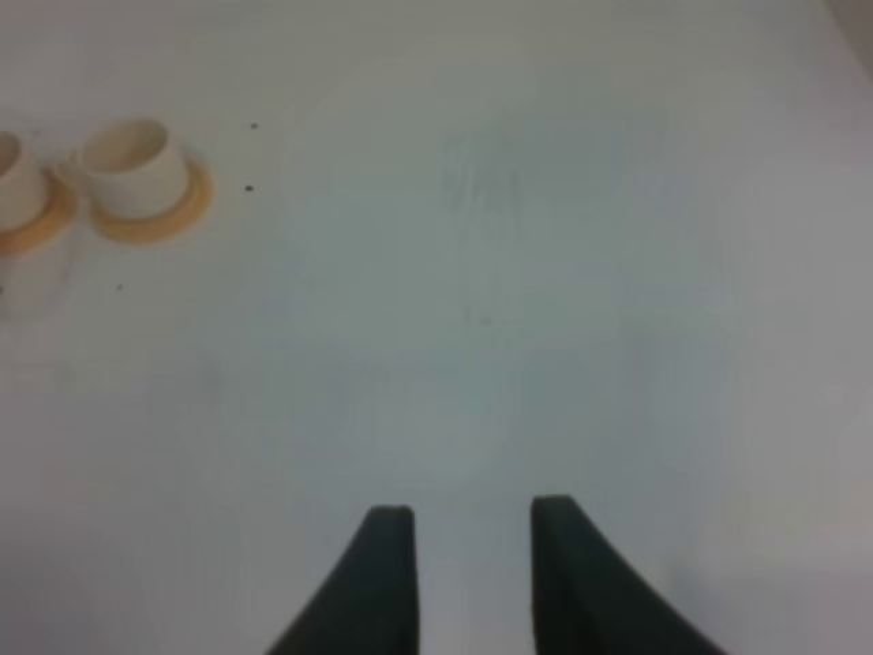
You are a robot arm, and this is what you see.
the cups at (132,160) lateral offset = 6.8 inches to the left
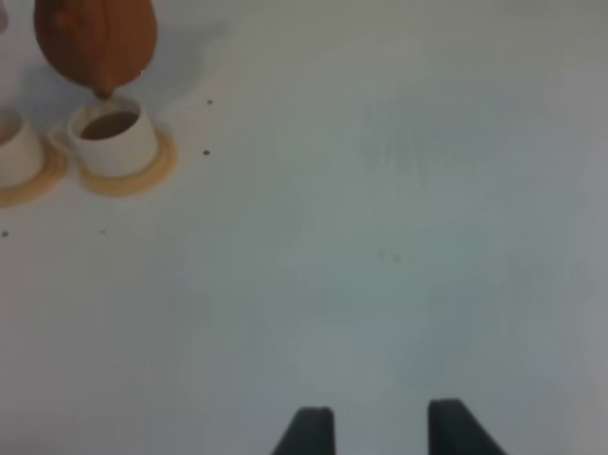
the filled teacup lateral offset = 6.7 inches to the left
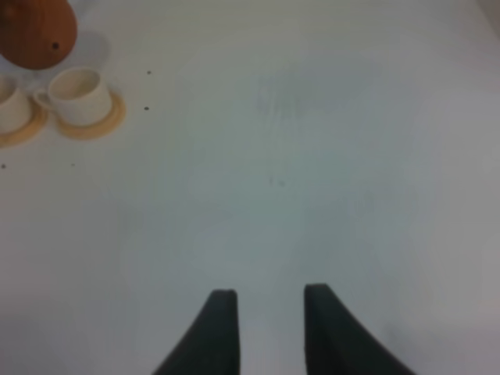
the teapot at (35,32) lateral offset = 8.2 inches to the left
